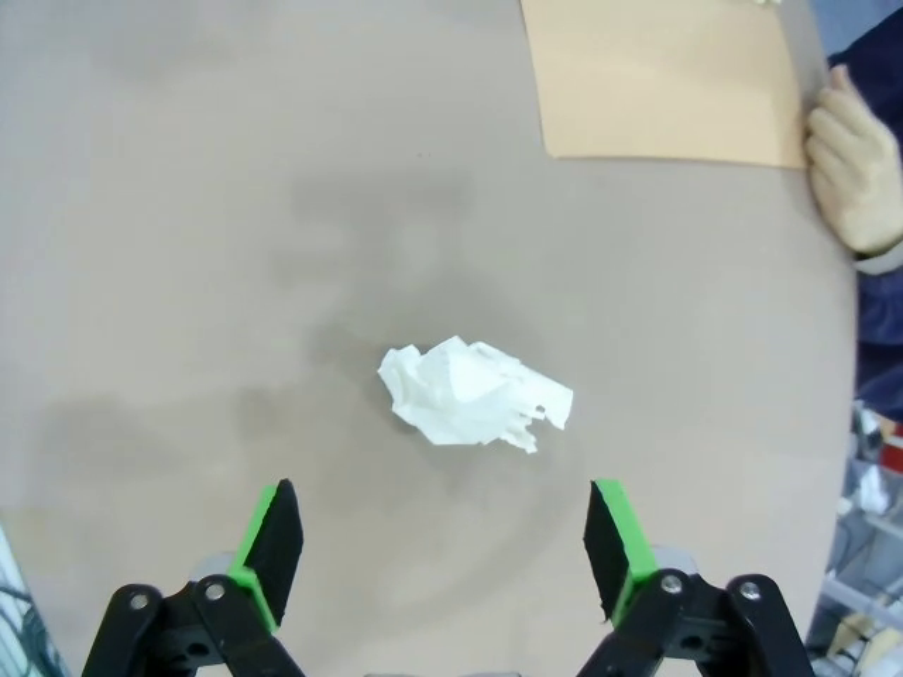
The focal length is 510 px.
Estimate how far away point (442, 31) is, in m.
0.229
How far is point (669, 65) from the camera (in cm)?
25.2
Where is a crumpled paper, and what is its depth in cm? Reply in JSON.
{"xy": [479, 394], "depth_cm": 20.5}
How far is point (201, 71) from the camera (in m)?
0.209
